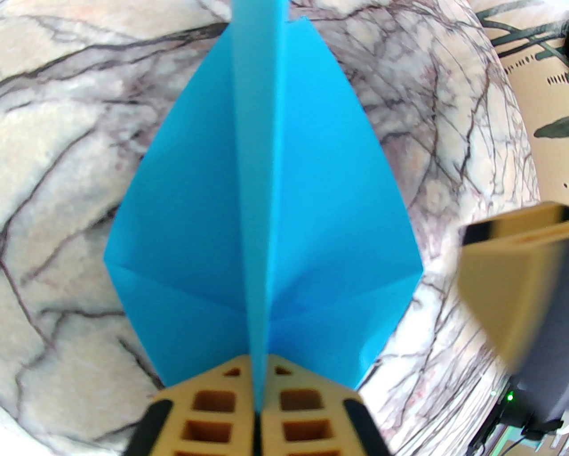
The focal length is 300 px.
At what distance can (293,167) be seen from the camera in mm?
84

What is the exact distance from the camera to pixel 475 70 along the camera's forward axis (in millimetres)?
205

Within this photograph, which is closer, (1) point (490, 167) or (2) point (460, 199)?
(2) point (460, 199)

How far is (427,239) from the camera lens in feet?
0.459

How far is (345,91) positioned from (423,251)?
0.318 ft

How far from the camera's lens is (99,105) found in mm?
81

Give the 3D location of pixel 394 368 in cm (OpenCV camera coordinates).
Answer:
(7.2, 7.8, 12.8)

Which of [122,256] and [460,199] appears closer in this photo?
[122,256]

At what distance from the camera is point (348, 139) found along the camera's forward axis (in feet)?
0.290

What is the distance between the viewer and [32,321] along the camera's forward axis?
6.8 centimetres

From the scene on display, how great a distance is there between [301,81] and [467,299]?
0.083 m

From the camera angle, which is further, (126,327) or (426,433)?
(426,433)

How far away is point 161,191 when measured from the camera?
0.083 metres

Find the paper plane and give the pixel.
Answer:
[266, 200]

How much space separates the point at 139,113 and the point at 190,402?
8.5 cm

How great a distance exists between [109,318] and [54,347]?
2.4 cm

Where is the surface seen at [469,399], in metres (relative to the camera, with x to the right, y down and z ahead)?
(0.204, 0.172, 0.181)

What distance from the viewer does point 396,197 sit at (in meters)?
0.092
